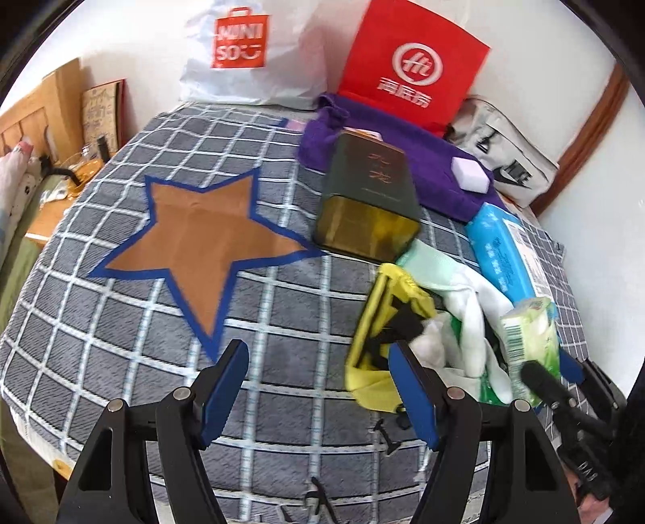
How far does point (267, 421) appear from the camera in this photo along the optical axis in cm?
13.4

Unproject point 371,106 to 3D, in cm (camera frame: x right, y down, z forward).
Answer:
(9.6, -31.1, 35.9)

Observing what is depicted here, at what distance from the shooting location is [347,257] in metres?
0.21

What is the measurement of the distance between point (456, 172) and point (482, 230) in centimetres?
16.5

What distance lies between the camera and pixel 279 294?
18.0 cm

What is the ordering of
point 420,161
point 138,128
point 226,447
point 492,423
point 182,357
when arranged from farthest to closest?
point 138,128, point 420,161, point 182,357, point 226,447, point 492,423

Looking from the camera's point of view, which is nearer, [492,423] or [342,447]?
[492,423]

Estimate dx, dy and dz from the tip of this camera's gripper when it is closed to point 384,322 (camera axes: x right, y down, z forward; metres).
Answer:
(0.046, -0.005, 0.037)

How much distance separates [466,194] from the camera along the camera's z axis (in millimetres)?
343

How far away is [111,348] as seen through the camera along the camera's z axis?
0.12 meters

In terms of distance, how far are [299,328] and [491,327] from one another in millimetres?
191

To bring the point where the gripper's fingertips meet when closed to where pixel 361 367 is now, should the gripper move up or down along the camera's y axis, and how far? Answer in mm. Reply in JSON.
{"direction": "down", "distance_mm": 20}

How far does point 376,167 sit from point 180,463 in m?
0.23

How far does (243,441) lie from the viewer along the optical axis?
12.4 cm

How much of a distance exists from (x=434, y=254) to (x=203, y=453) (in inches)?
10.10

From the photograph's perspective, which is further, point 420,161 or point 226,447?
point 420,161

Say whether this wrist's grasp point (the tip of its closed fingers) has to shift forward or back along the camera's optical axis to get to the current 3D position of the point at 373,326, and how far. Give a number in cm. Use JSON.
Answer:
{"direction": "forward", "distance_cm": 3.4}

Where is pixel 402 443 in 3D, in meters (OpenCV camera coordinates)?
(0.061, 0.119, 0.145)

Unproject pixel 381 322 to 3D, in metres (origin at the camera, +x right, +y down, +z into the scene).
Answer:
(0.044, 0.030, 0.167)

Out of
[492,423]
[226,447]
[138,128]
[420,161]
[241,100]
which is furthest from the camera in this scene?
[138,128]

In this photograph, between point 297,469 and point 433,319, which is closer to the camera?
point 297,469

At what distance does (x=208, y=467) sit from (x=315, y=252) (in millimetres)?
183

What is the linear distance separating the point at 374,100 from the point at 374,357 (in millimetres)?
430

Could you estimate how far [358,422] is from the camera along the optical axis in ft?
0.48

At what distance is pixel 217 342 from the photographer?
150 mm

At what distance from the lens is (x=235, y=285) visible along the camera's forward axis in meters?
0.17

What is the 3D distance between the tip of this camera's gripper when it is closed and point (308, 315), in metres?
0.05
